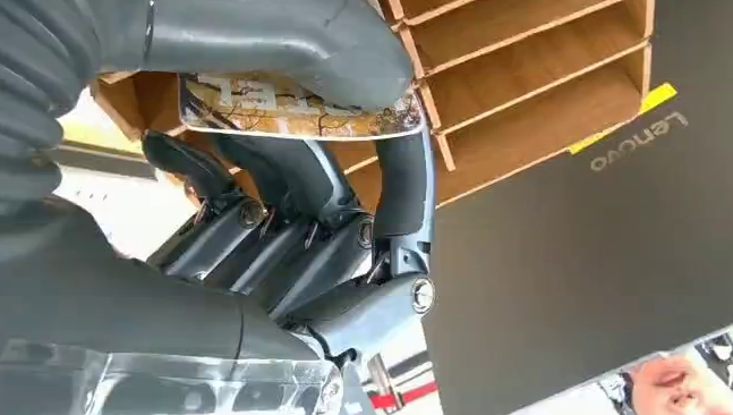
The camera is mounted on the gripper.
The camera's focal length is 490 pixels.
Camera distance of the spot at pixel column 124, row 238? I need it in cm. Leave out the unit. 37.7
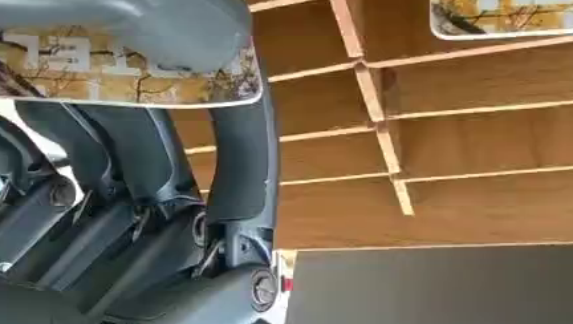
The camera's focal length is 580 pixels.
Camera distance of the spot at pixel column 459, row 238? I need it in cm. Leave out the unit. 22.0
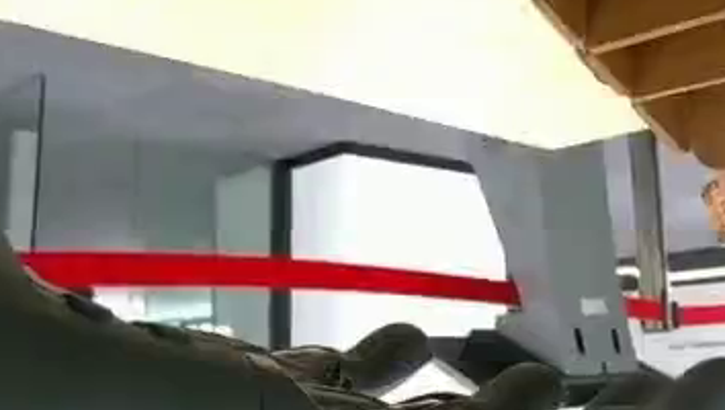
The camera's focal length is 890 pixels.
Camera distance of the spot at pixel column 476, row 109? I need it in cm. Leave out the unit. 71.6
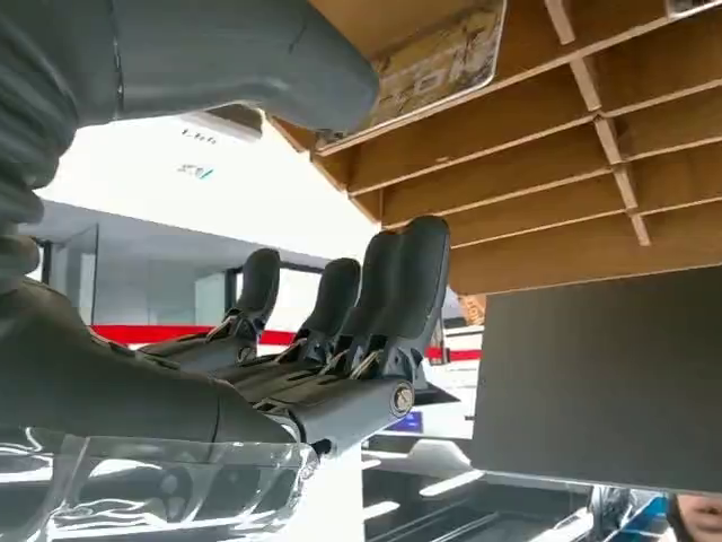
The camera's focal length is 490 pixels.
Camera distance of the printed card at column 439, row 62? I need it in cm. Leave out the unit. 13.3
